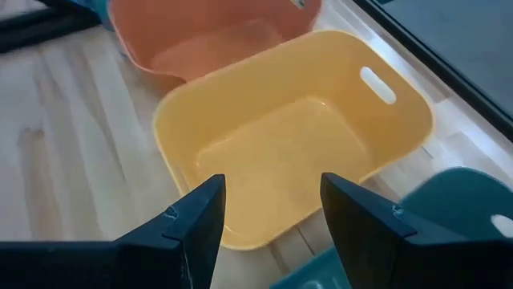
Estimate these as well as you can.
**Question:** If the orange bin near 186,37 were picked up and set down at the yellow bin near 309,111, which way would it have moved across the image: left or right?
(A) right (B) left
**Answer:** A

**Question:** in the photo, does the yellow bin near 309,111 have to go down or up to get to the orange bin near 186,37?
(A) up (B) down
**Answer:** A

